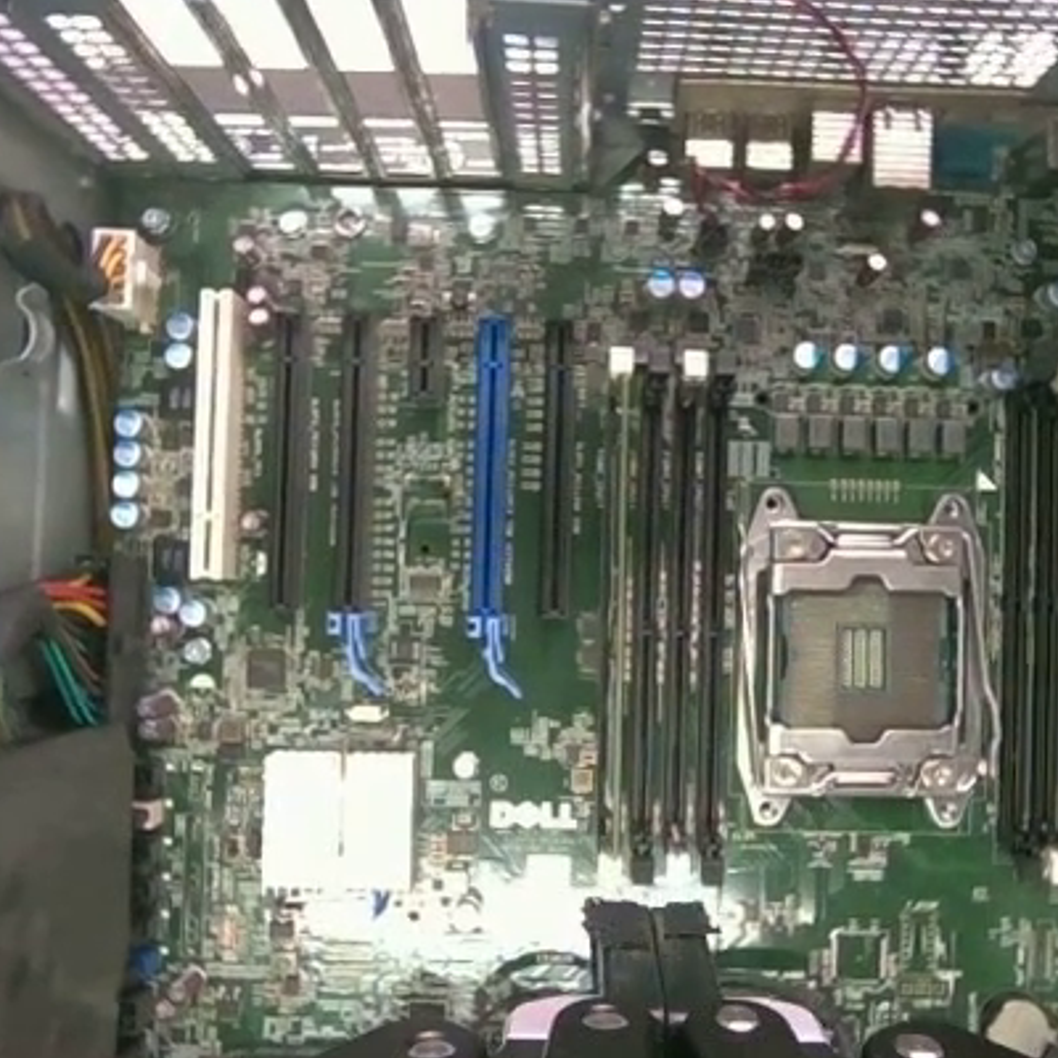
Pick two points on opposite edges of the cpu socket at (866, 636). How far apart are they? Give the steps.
True span ≈ 8.3 cm
Endpoints: (866, 525), (866, 794)
Apparent span = 794 - 525 = 269 px
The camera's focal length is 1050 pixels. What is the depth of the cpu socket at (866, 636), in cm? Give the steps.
Depth = focal length × true span / apparent span = 1050 × 8.3 / 269 = 32.4 cm
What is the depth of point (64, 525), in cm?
30.3
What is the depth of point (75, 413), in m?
0.311
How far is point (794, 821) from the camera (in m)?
0.324
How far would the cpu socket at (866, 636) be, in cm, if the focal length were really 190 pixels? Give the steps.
Depth = focal length × true span / apparent span = 190 × 8.3 / 269 = 5.9 cm
